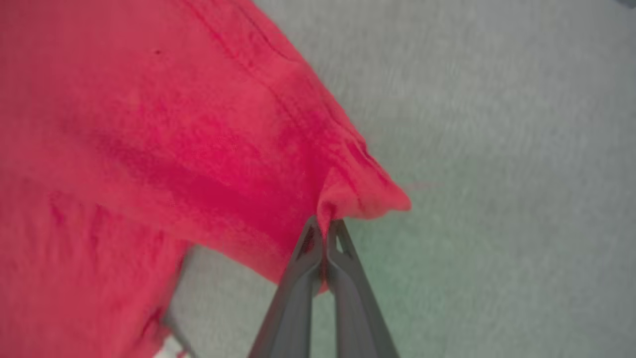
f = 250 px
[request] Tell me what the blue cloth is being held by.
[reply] The cloth is actually red, not blue, and it is pinched between the gripper's two dark fingers.
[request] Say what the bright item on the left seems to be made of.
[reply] It seems to be made of soft woven or knitted fabric.
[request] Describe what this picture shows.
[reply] A gripper with two dark, tapered fingers pinches the corner of a pinkish-red piece of fabric with a stitched seam, over a plain grey-green surface.
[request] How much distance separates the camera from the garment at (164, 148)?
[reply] approx. 15.5 cm
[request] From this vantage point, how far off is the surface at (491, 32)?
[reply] approx. 16.8 cm
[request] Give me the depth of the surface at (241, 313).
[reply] approx. 16.0 cm
